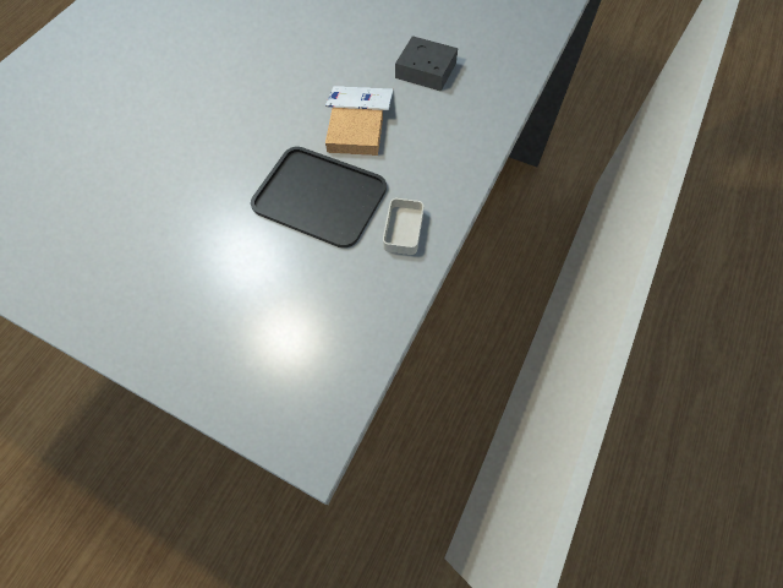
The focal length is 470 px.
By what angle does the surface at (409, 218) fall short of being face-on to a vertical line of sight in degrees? 0
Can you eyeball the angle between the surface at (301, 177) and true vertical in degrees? 90
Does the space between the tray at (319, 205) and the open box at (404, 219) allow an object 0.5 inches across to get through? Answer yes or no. yes
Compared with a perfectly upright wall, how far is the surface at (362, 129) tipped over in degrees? 90
